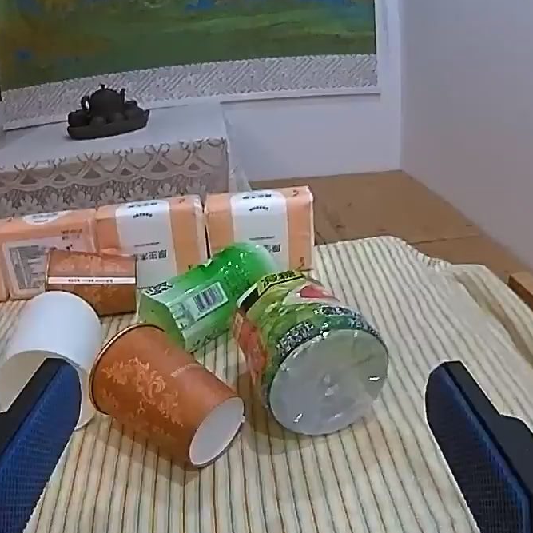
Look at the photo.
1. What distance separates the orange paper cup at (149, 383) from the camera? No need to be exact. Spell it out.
twenty-nine centimetres
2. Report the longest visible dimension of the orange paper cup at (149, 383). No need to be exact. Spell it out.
ten centimetres
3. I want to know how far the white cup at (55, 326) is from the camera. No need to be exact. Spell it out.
thirty-three centimetres
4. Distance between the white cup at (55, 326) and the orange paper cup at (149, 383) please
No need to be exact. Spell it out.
nine centimetres
